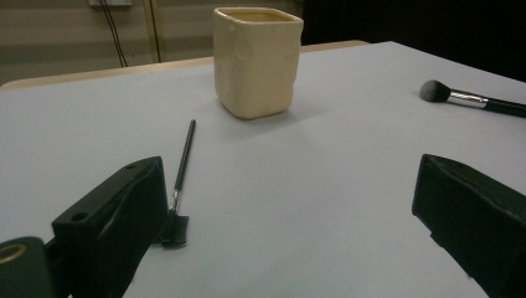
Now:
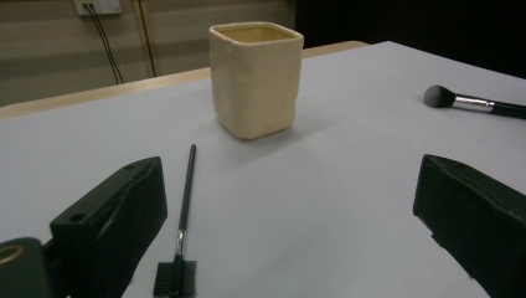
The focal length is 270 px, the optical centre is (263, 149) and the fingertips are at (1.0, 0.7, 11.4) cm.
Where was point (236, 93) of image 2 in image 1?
[236, 71]
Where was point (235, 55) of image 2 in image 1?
[237, 33]
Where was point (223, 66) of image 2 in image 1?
[226, 46]
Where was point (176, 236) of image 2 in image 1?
[171, 195]
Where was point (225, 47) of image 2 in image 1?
[228, 26]
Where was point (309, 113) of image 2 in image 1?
[307, 100]
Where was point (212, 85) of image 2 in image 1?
[215, 66]
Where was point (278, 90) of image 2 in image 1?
[277, 70]
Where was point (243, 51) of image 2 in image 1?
[245, 30]
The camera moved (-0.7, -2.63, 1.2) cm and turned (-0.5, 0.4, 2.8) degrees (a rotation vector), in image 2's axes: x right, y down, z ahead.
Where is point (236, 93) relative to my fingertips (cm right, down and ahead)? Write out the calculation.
Match in image 1: (236, 71)
Lens distortion: small
Without the rotation = (236, 71) rotated by (0.5, -0.4, -2.8) degrees = (230, 70)
Disparity in y = 70 - 93 = -23 px
Pixels from centre = 70 - 149 = -79 px
Depth = (focal length · move down - pixels from centre · move ahead) / disparity = (270 · (-2.63) - (-79) · 1.2) / (-23) = (-710.1 - (-94.8)) / (-23) = -615.3 / (-23) = 26.8 cm
Right of the camera = (x - centre x) · depth / focal length = (236 - 263) · 26.8 / 270 = -2.7 cm
Down from the camera = (y - centre y) · depth / focal length = (93 - 149) · 26.8 / 270 = -5.6 cm
Offset = (right, down, depth) - fingertips = (-2.7, -5.6, 26.8) - (1.0, 0.7, 11.4) = (-3.7, -6.3, 15.4) cm
Would the fingertips close on that exact spot? no
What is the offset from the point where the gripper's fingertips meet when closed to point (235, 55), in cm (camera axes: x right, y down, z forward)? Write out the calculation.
Match in image 1: (237, 33)
Lens distortion: small
Without the rotation = (237, 33) rotated by (0.5, -0.4, -2.8) degrees = (229, 32)
Disparity in y = 32 - 55 = -23 px
Pixels from centre = 32 - 149 = -117 px
Depth = (focal length · move down - pixels from centre · move ahead) / disparity = (270 · (-2.63) - (-117) · 1.2) / (-23) = (-710.1 - (-140.4)) / (-23) = -569.7 / (-23) = 24.8 cm
Right of the camera = (x - centre x) · depth / focal length = (235 - 263) · 24.8 / 270 = -2.6 cm
Down from the camera = (y - centre y) · depth / focal length = (55 - 149) · 24.8 / 270 = -8.6 cm
Offset = (right, down, depth) - fingertips = (-2.6, -8.6, 24.8) - (1.0, 0.7, 11.4) = (-3.6, -9.3, 13.4) cm
Would the fingertips close on that exact spot? no
